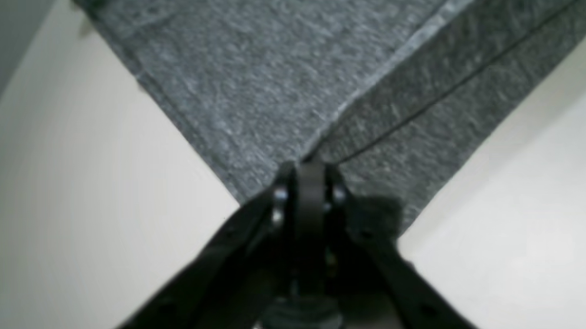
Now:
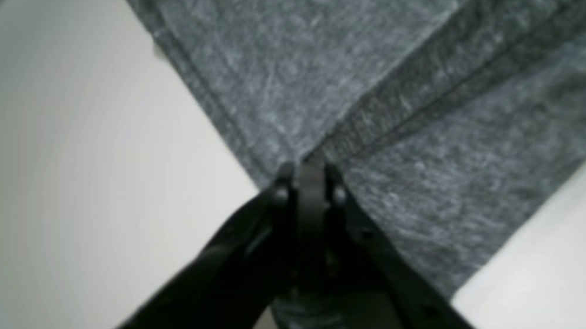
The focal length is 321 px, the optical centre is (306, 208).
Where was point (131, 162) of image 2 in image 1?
[132, 175]
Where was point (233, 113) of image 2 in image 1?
[196, 125]
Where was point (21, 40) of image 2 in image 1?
[42, 96]
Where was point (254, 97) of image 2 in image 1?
[209, 111]
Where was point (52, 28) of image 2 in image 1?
[63, 83]
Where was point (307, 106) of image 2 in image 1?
[245, 111]
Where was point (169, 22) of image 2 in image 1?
[145, 65]
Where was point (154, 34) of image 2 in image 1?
[136, 76]
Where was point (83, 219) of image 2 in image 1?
[105, 224]
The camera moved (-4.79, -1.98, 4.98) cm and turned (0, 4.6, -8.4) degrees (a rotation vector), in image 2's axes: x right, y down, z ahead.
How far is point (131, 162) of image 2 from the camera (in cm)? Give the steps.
Match in image 1: (132, 175)
Lens distortion: small
Without the rotation = (132, 175) rotated by (0, -4.6, 8.4) degrees = (104, 145)
Disparity in x = 104 - 131 = -27 px
Pixels from centre = 104 - 306 = -202 px
Depth = (focal length · move right - pixels from centre · move ahead) / disparity = (321 · (-4.79) - (-202) · 4.98) / (-27) = (-1537.59 - (-1005.96)) / (-27) = -531.63 / (-27) = 19.7 cm
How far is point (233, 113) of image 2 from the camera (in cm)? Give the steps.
Match in image 1: (196, 125)
Lens distortion: small
Without the rotation = (196, 125) rotated by (0, -4.6, 8.4) degrees = (180, 105)
Disparity in x = 180 - 233 = -53 px
Pixels from centre = 180 - 306 = -126 px
Depth = (focal length · move right - pixels from centre · move ahead) / disparity = (321 · (-4.79) - (-126) · 4.98) / (-53) = (-1537.59 - (-627.48)) / (-53) = -910.11 / (-53) = 17.2 cm
